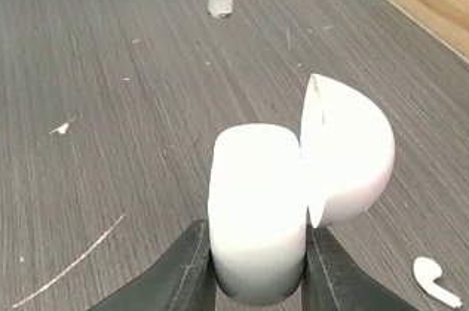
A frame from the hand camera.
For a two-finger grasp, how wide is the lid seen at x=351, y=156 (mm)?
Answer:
Best guess: 20 millimetres.
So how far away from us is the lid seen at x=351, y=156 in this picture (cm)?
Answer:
Looks like 11.6 centimetres.
